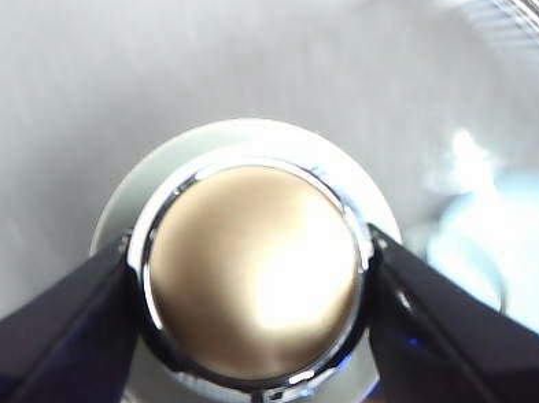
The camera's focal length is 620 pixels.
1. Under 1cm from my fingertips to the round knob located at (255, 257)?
no
